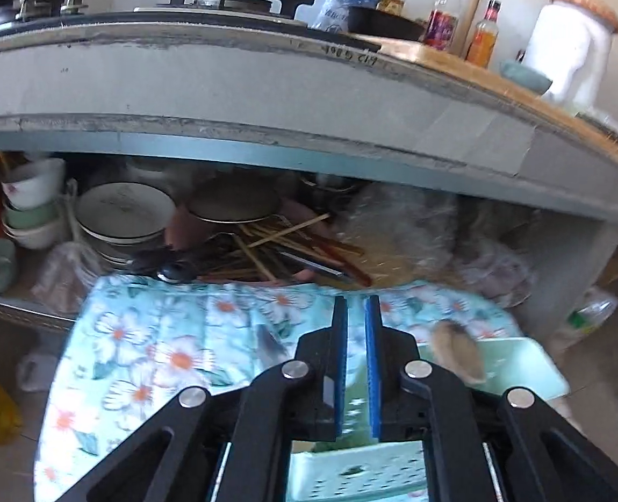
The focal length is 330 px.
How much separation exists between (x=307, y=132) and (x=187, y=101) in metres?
0.089

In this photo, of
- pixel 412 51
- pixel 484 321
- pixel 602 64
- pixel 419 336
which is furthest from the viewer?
pixel 602 64

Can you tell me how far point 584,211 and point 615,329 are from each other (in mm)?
1566

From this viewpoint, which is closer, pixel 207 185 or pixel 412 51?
pixel 412 51

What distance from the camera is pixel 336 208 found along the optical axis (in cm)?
61.2

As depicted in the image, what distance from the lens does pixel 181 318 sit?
0.334m

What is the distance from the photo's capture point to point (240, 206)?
544mm

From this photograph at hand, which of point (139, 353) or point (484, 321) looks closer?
point (139, 353)

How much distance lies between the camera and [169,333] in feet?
1.032

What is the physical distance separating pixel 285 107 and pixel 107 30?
14.7 centimetres

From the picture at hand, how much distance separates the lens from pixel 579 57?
17.51 inches

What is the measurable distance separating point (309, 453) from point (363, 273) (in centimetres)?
39.7

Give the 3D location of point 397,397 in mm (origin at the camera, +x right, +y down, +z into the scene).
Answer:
(20, 36, 72)

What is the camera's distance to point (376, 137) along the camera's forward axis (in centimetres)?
23.4

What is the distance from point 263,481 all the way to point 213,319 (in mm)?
313

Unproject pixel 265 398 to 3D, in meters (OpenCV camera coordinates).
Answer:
(-0.011, 0.033, 0.068)

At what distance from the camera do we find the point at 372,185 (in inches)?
21.76

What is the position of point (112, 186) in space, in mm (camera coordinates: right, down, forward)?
(-403, -118, 575)

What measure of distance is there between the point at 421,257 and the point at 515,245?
286mm

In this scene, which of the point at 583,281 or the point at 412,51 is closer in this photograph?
the point at 412,51

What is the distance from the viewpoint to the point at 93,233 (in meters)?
0.447

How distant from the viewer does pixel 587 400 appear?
32.44 inches

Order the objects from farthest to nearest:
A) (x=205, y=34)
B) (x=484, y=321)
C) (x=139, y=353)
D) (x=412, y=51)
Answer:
(x=484, y=321), (x=139, y=353), (x=412, y=51), (x=205, y=34)
